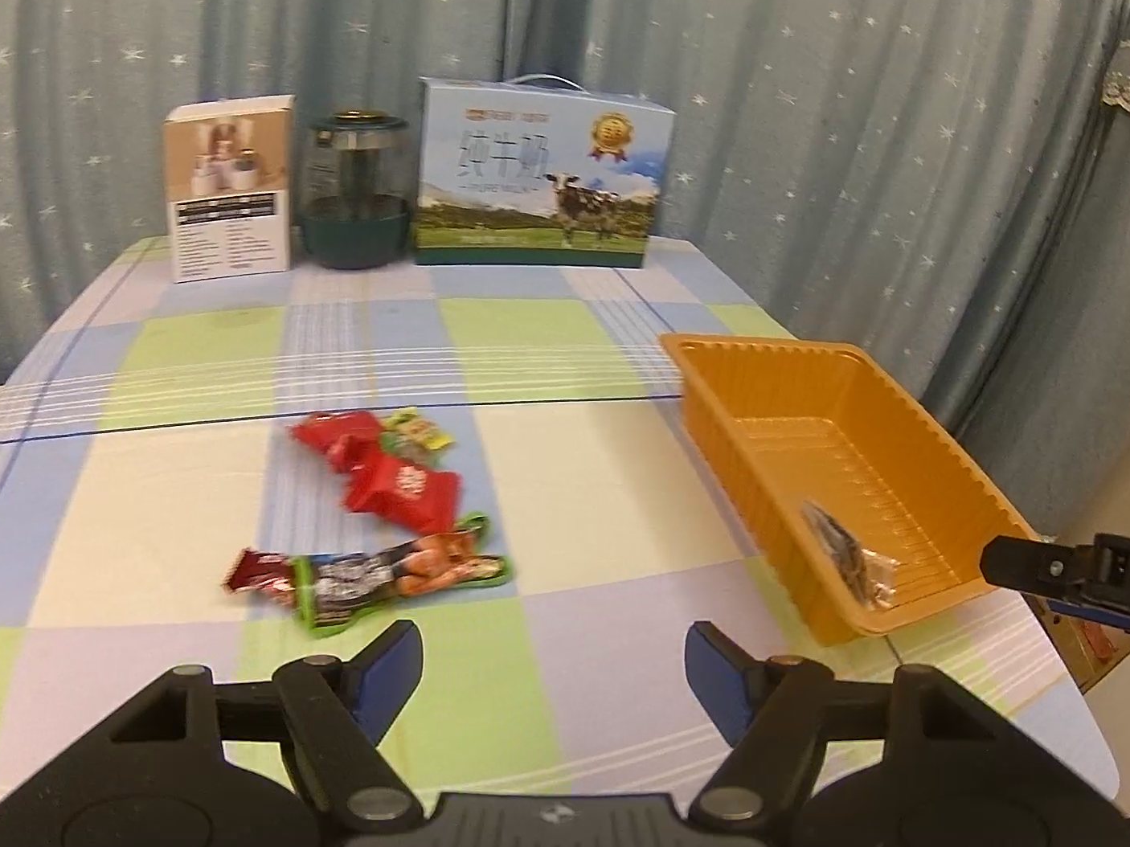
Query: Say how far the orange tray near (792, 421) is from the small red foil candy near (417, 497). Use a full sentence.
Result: The small red foil candy near (417, 497) lies at a distance from the orange tray near (792, 421) of about 33.4 cm.
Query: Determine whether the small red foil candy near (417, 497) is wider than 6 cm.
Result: No.
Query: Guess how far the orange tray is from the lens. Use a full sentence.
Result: In camera coordinates, the orange tray has a depth of 49.5 cm.
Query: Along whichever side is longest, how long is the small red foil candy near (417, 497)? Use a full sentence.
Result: The longest visible dimension of the small red foil candy near (417, 497) is 6.4 cm.
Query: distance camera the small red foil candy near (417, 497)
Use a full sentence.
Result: The range from the camera to the small red foil candy near (417, 497) is 33.5 cm.
